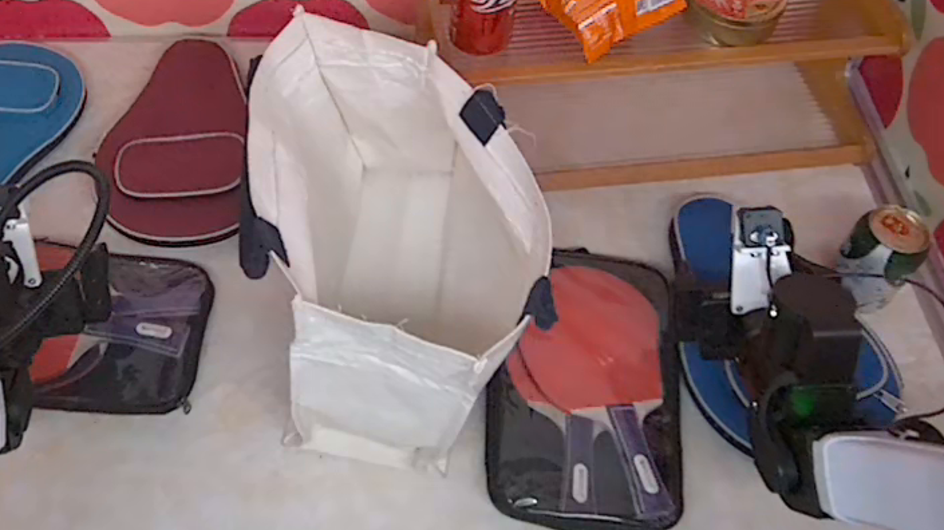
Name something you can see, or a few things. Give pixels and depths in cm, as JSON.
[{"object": "maroon paddle case", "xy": [176, 147], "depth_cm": 106.7}]
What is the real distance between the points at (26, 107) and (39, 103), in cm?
1.5
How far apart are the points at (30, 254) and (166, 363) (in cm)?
16.6
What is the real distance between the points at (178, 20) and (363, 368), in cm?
62.0
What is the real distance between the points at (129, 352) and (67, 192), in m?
0.232
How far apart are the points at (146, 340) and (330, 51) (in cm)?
32.7
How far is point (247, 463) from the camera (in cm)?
90.1
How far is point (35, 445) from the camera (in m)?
0.910
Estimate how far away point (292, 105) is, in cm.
93.9
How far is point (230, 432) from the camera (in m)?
0.920
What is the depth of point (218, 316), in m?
0.995
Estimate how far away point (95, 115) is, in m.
1.163
